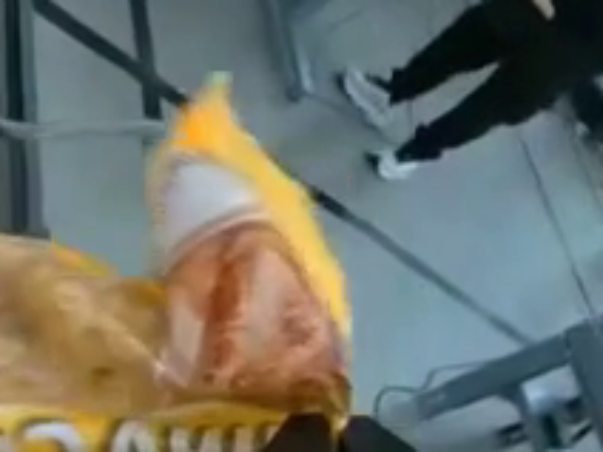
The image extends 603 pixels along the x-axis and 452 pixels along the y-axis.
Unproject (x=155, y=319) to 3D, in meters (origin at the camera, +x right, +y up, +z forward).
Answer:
(-0.018, -0.012, 0.112)

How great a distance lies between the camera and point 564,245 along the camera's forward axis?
4.079m

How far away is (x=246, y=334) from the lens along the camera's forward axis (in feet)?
0.340

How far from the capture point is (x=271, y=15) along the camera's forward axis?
3139mm

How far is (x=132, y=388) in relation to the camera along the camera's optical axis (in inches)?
4.15

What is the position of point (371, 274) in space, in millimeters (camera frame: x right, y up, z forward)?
(207, -154, 2846)

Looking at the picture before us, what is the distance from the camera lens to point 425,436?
2603 millimetres

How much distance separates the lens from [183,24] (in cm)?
262.6

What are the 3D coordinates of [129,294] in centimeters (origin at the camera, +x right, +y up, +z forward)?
(-2.2, -0.9, 11.6)

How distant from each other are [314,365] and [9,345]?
0.126ft

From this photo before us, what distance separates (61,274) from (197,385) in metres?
0.028

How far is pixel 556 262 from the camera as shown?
4031 mm

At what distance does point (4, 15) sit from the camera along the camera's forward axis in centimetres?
33.0

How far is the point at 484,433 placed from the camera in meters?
2.889
